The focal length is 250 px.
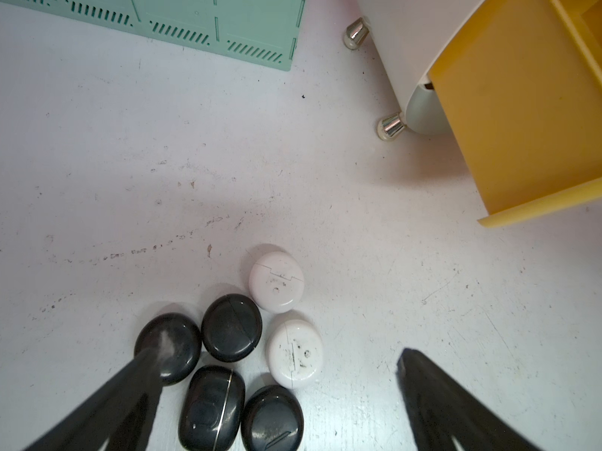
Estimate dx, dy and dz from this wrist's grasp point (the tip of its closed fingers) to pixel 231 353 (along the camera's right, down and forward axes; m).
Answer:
(-0.046, 0.044, 0.098)

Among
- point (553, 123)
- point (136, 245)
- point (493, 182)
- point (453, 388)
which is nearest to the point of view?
point (453, 388)

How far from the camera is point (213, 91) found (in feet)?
0.869

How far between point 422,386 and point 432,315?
20.4 centimetres

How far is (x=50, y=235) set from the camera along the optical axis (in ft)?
0.642

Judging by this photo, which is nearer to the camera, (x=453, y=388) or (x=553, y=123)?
(x=453, y=388)

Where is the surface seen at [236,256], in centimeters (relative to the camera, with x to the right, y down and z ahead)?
(-6.0, 2.7, 23.1)

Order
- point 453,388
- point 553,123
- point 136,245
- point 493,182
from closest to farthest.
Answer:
point 453,388 → point 553,123 → point 493,182 → point 136,245

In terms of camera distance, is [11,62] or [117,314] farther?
[11,62]

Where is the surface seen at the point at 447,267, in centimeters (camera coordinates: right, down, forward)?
(15.4, 4.1, 28.3)

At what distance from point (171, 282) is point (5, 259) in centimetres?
13.0

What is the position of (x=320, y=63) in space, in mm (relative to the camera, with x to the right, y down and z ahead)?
(22, -186, 309)

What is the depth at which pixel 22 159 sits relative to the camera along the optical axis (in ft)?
0.664

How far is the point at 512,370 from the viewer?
272mm

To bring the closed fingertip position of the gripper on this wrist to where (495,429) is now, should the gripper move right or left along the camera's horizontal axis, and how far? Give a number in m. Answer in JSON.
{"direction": "right", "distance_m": 0.054}

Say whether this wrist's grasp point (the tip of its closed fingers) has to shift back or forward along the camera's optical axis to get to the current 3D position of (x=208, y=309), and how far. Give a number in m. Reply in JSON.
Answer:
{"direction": "forward", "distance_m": 0.106}

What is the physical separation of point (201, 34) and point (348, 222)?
0.798 feet

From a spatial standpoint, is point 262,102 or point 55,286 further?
point 262,102

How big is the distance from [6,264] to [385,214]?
0.342 metres

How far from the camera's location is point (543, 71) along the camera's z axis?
14.1 centimetres

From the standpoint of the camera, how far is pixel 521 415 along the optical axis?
0.262m

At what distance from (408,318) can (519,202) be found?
13.8cm

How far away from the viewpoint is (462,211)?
30.5 centimetres

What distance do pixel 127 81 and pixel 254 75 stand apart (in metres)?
0.133

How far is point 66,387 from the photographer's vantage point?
0.580 ft

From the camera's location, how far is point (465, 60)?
17.5 centimetres

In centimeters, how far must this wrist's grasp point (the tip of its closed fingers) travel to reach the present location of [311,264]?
15.3
